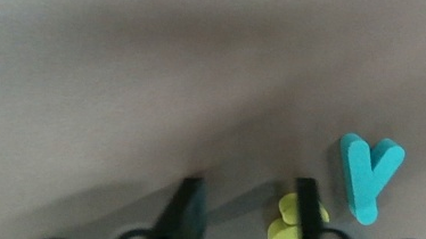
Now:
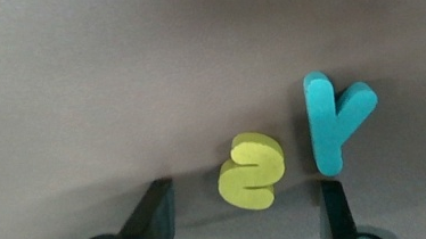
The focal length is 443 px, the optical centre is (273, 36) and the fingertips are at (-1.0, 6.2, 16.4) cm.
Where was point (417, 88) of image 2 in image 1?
out of view
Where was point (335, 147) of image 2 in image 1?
[371, 199]
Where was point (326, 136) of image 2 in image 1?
[364, 190]
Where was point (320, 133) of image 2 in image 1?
[359, 188]
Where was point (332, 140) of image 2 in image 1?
[369, 193]
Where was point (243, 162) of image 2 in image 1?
[294, 221]
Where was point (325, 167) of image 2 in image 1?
[363, 218]
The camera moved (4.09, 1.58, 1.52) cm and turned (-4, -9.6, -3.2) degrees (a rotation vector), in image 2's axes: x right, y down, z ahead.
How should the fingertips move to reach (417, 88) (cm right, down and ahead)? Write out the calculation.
Same point in image 1: out of view, so can't triangulate
Depth ≈ 15.0 cm
Right of the camera = (x - centre x) · depth / focal length = (417 - 273) · 15.0 / 443 = 4.9 cm
Down from the camera = (y - centre y) · depth / focal length = (88 - 36) · 15.0 / 443 = 1.8 cm
Offset = (right, down, depth) - fingertips = (4.9, 1.8, 15.0) - (-1.0, 6.2, 16.4) = (5.9, -4.4, -1.4) cm
Between the fingers? no
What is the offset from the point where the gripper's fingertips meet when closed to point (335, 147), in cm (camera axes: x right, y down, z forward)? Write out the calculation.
Same point in image 1: (371, 199)
Lens distortion: small
Corrected for the turn = (371, 199) rotated by (4, 9.6, 3.2) degrees = (440, 179)
Disparity in x = 440 - 335 = 105 px
Pixels from centre = 440 - 273 = 167 px
Depth = (focal length · move right - pixels from centre · move ahead) / disparity = (443 · 4.09 - 167 · 1.52) / 105 = (1811.87 - 253.84) / 105 = 1558.03 / 105 = 14.8 cm
Right of the camera = (x - centre x) · depth / focal length = (335 - 273) · 14.8 / 443 = 2.1 cm
Down from the camera = (y - centre y) · depth / focal length = (147 - 36) · 14.8 / 443 = 3.7 cm
Offset = (right, down, depth) - fingertips = (2.1, 3.7, 14.8) - (-1.0, 6.2, 16.4) = (3.1, -2.5, -1.6) cm
Between the fingers? no
